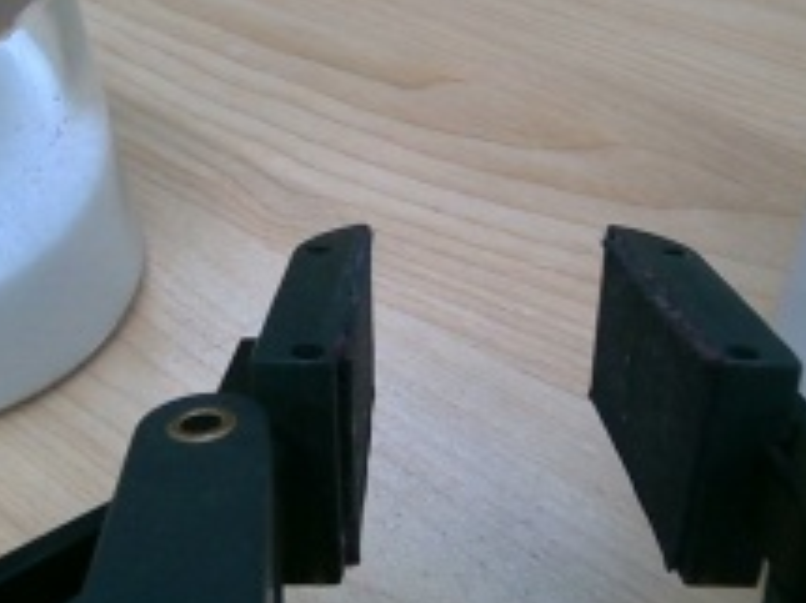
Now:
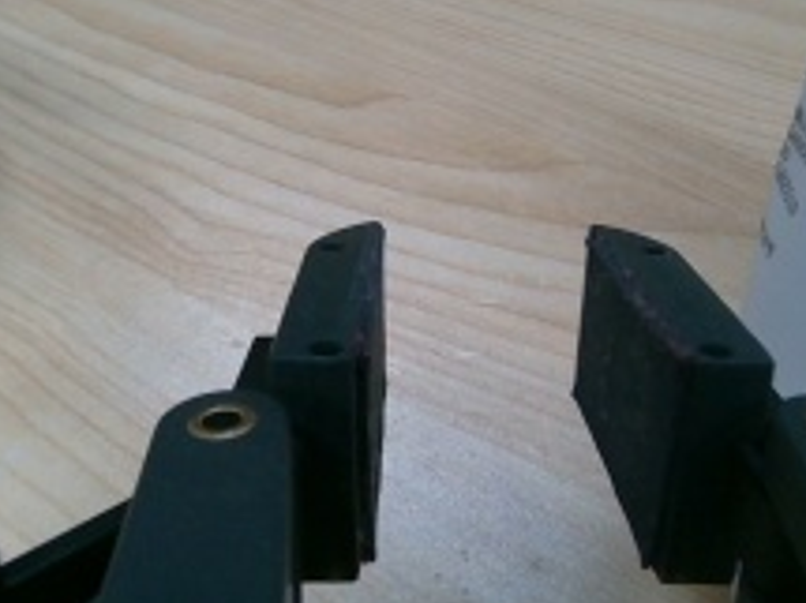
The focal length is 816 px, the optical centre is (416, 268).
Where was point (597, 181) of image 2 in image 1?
[642, 162]
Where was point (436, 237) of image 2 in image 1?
[498, 208]
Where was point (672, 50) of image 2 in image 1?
[707, 44]
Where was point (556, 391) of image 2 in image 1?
hidden
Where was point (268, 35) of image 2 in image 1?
[333, 20]
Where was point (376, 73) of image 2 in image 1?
[436, 58]
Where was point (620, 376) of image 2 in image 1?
on the gripper
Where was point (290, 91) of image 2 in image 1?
[358, 73]
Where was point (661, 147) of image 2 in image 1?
[699, 133]
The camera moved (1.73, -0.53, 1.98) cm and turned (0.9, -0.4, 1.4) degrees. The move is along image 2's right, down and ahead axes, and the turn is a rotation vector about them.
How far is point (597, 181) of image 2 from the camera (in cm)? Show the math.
Same point in image 1: (642, 162)
Lens distortion: small
With the camera's turn undone = (642, 162) rotated by (-0.9, 0.4, -1.4) degrees = (645, 169)
Parallax in x = 645 − 597 = 48 px
Pixels from centre = 645 − 416 = 229 px
Depth = (focal length × move right − pixels from centre × move ahead) / parallax = (816 × 1.73 − 229 × 1.98) / 48 = (1411.68 − 453.42) / 48 = 958.26 / 48 = 20.0 cm
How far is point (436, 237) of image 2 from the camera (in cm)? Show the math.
Same point in image 1: (498, 208)
Lens distortion: small
With the camera's turn undone = (498, 208) rotated by (-0.9, 0.4, -1.4) degrees = (502, 219)
Parallax in x = 502 − 436 = 66 px
Pixels from centre = 502 − 416 = 86 px
Depth = (focal length × move right − pixels from centre × move ahead) / parallax = (816 × 1.73 − 86 × 1.98) / 66 = (1411.68 − 170.28) / 66 = 1241.4 / 66 = 18.8 cm
